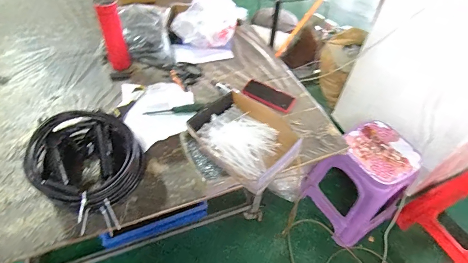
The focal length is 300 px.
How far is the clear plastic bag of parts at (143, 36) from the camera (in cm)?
110.8
